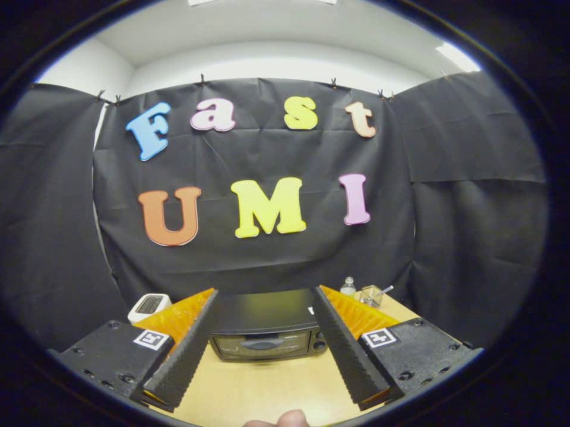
(1) Check which of the small bottle located at (349, 287) and the black toaster oven located at (266, 330) is farther from the camera. Format: JSON
Solution: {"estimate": "small bottle"}
(2) does the camera sit more than 39 inches from the white slot toaster located at (149, 306)
Format: JSON
Solution: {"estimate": false}
(3) What is the depth value of the surface at (255, 193), in inches? Format: JSON
Solution: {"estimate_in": 34.7}
(4) From the camera's point of view, how much farther is the surface at (377, 265) than the surface at (114, 157), in inches? Format: JSON
Solution: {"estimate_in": 14.3}
(5) Camera-wise, the surface at (186, 334) or the surface at (360, 149), which is closer? Format: JSON
Solution: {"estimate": "surface at (186, 334)"}
